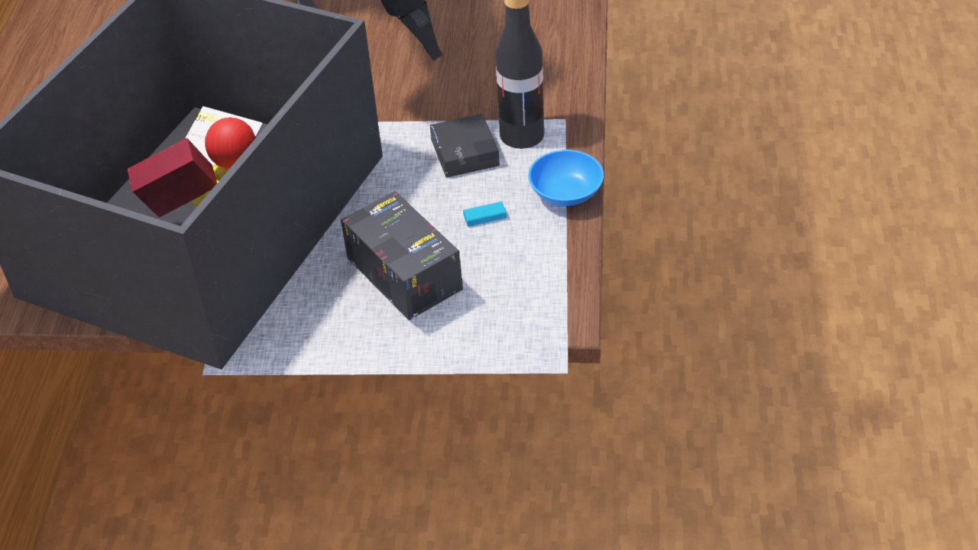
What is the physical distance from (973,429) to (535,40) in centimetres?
109.0

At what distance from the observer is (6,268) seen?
5.490 ft

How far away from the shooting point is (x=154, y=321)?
5.278 ft

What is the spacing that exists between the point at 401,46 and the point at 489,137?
0.274m

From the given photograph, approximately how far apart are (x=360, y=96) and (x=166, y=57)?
0.957 feet

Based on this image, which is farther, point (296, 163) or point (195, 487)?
point (195, 487)

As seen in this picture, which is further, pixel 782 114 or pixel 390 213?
pixel 782 114

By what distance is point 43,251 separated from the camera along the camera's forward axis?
63.32 inches

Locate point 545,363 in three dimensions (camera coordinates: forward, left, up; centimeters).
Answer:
(160.3, -6.4, -10.2)

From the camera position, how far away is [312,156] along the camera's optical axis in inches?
66.17

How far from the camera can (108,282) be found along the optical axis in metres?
1.593

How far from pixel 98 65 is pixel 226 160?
8.01 inches

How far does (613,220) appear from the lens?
107.11 inches

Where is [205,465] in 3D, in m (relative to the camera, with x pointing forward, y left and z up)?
(2.357, 0.476, -0.320)

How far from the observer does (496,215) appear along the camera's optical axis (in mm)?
1763

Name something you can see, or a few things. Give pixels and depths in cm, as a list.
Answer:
- block [172, 177]: 167.7 cm

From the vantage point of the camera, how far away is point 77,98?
5.602 ft

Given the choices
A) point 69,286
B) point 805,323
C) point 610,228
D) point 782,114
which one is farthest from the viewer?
point 782,114
